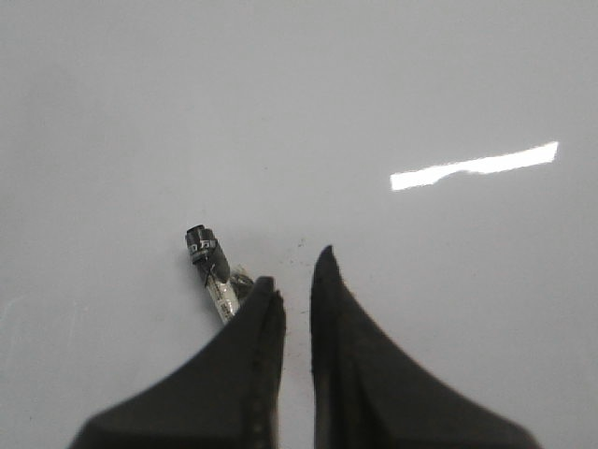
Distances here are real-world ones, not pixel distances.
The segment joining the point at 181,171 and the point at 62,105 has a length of 11 cm.
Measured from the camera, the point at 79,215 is 35 cm away.
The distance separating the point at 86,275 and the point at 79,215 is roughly 5 cm.
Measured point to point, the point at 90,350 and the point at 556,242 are 34 cm apart.
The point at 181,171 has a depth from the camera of 34 cm.
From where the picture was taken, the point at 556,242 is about 31 cm away.
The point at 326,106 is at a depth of 33 cm.
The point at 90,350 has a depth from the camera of 35 cm.
